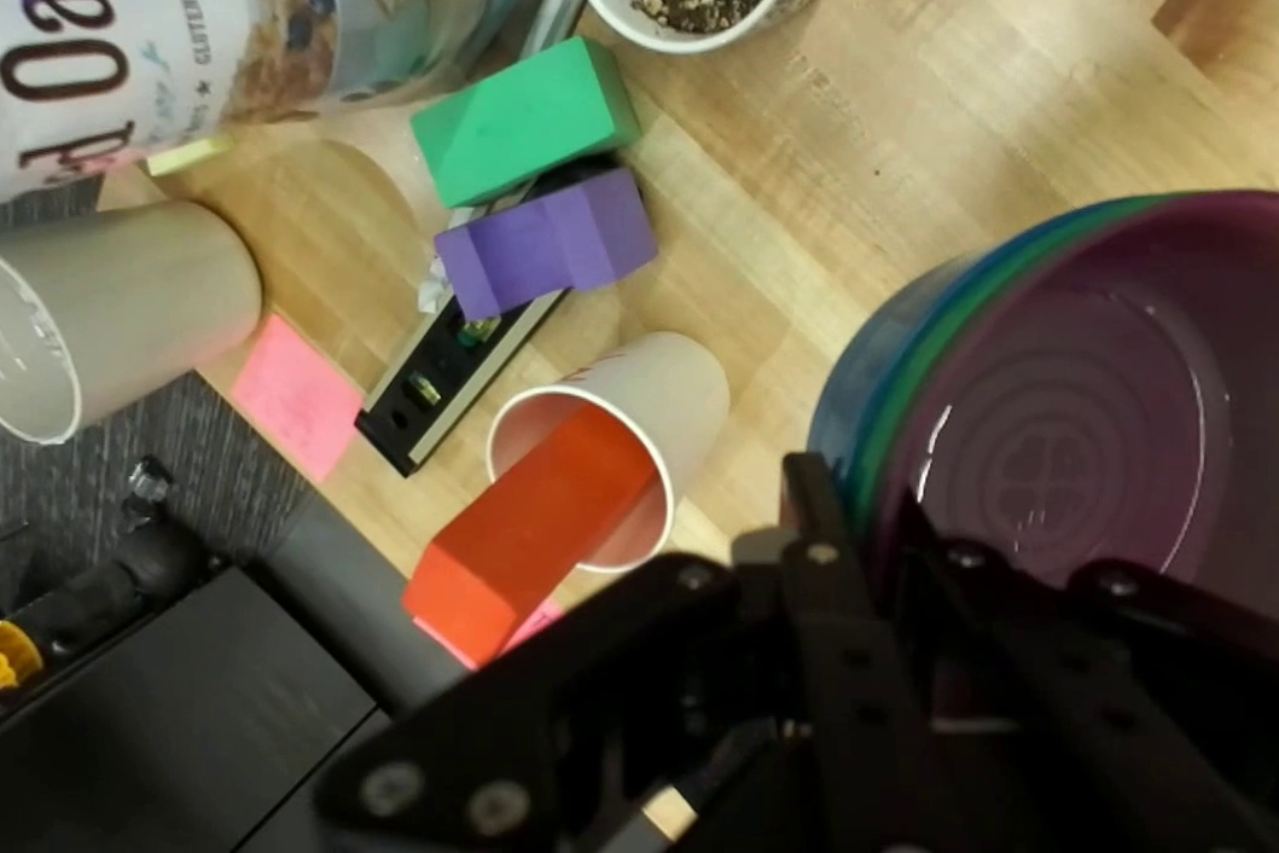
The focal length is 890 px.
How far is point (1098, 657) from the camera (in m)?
0.10
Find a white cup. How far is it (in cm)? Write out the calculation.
Position in the image: (82, 307)
Endpoints: (78, 218), (109, 414)
Size in pixels = sqrt((109 - 78)**2 + (414 - 218)**2) = 198 px
Physical size ~ 9.3 cm
Distance from the camera = focal length * physical size / size in pixels = 890 * 9.3 / 198 = 41.8 cm
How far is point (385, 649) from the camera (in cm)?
258.4
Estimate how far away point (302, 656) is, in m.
2.57
